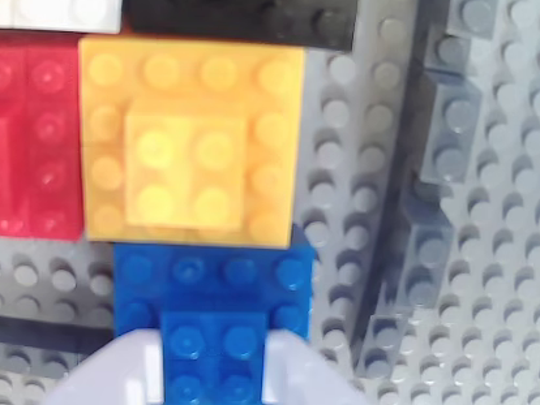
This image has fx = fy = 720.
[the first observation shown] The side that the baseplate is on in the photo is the right.
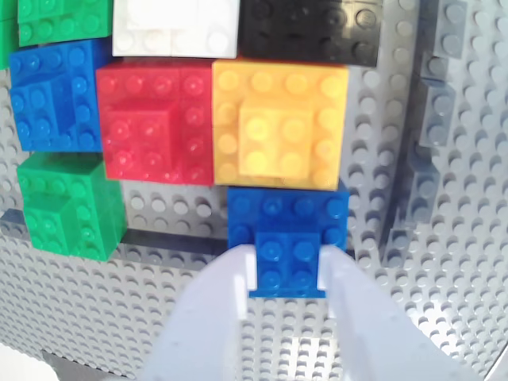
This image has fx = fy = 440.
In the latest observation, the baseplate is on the left.
